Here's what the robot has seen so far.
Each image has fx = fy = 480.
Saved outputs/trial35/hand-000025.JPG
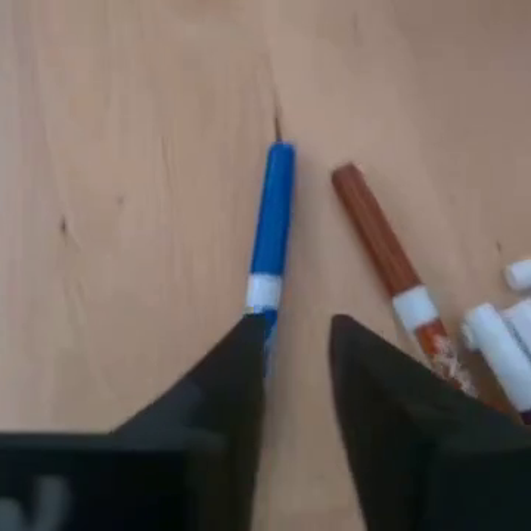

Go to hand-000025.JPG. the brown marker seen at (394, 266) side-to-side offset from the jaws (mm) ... right 35
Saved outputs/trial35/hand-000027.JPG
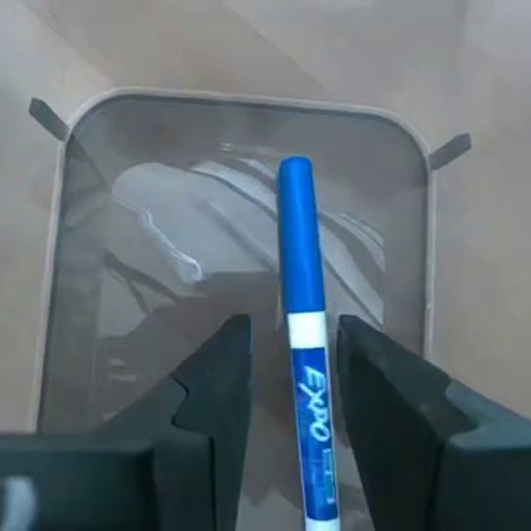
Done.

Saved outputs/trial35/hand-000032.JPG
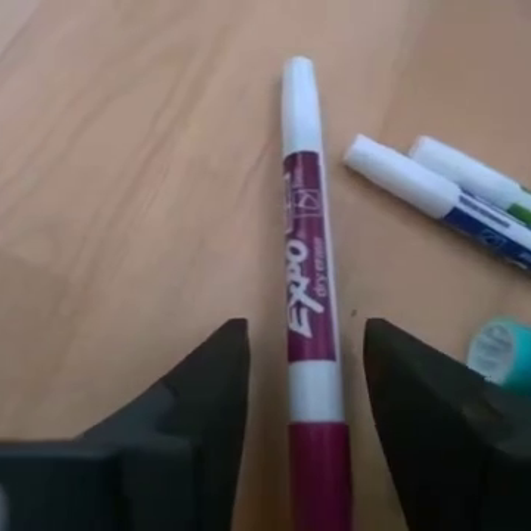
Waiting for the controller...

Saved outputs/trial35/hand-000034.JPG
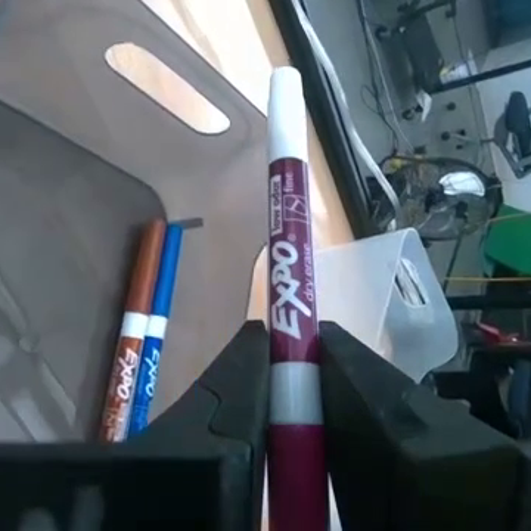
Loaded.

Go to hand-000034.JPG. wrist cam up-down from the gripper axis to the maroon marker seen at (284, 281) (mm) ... up 18
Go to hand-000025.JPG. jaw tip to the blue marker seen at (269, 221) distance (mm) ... 60
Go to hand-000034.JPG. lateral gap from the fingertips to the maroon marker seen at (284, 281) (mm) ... left 4
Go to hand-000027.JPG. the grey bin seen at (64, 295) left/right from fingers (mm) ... left 70
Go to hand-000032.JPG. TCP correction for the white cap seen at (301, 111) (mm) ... right 2; up 50
